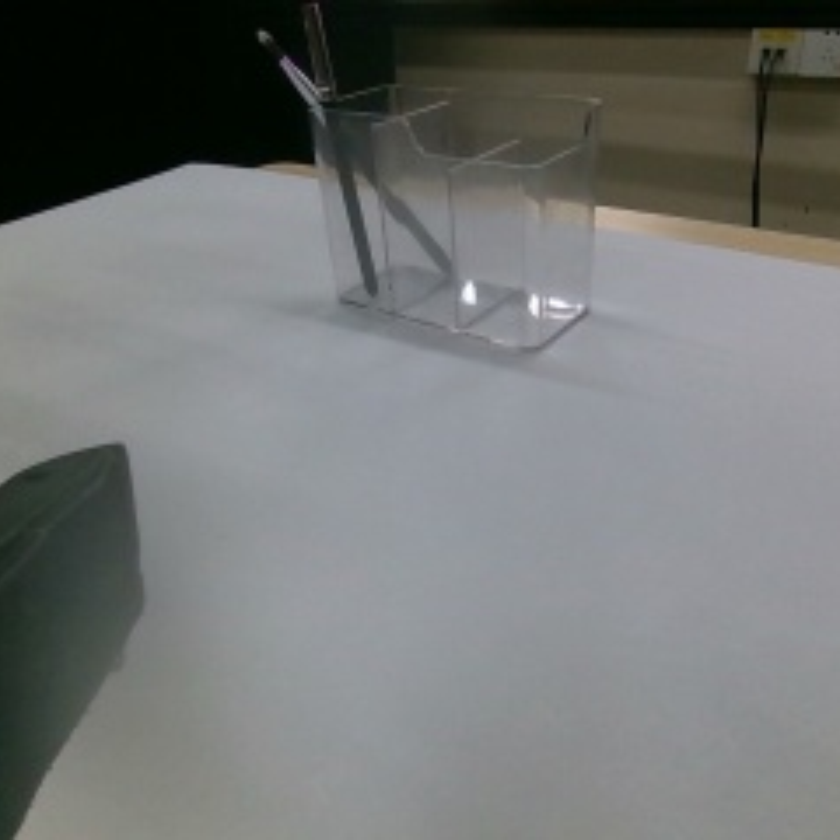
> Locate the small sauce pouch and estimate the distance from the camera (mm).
no small sauce pouch in view
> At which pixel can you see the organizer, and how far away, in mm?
<460, 211>, 331 mm
